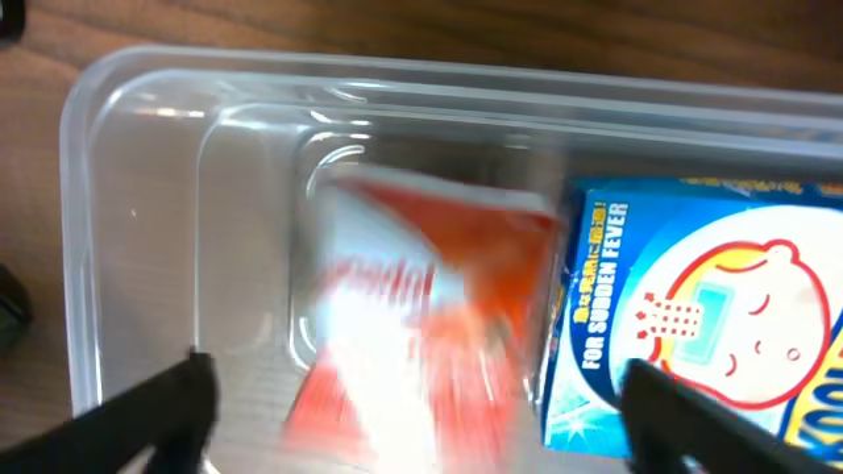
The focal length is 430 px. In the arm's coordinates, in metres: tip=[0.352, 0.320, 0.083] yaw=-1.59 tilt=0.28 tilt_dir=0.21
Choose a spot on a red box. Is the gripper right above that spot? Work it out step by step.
Red box: at (422, 316)
Where the gripper would land: (428, 310)
Error right in the image ≈ -0.002 m
Error up in the image ≈ -0.003 m
Image right, in the arm's axes = (cos(yaw), sin(yaw)) = (cos(-1.59), sin(-1.59)) = (-0.019, -1.000)
Image up, in the arm's axes = (-sin(yaw), cos(yaw)) = (1.000, -0.019)
Move = error right × image right + error up × image up = -0.002 × (-0.019, -1.000) + (-0.003) × (1.000, -0.019) = (-0.003, 0.002) m
Target = tip + move = (0.352, 0.320) + (-0.003, 0.002) = (0.349, 0.322) m
Length of the move = √((-0.003)² + 0.002²) = 0.004 m
Lined up (within 0.02 m)? 0.004 < 0.02, so yes
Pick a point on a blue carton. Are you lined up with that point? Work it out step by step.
Blue carton: at (713, 290)
Where the gripper would land: (428, 310)
Error right in the image ≈ 0.097 m
Error up in the image ≈ 0.009 m
Image right, in the arm's axes = (cos(yaw), sin(yaw)) = (cos(-1.59), sin(-1.59)) = (-0.019, -1.000)
Image up, in the arm's axes = (-sin(yaw), cos(yaw)) = (1.000, -0.019)
Move = error right × image right + error up × image up = 0.097 × (-0.019, -1.000) + 0.009 × (1.000, -0.019) = (0.007, -0.097) m
Target = tip + move = (0.352, 0.320) + (0.007, -0.097) = (0.359, 0.223) m
Length of the move = √(0.007² + (-0.097)²) = 0.097 m
Lined up (within 0.02 m)? 0.097 ≥ 0.02, so no
